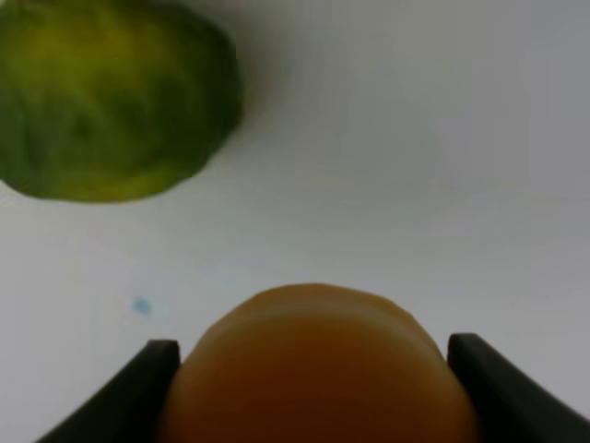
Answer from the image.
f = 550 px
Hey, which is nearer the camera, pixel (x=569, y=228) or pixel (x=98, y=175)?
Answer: pixel (x=98, y=175)
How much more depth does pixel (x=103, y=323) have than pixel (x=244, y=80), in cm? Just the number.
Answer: 3.1
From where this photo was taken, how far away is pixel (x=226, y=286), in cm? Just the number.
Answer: 23.0
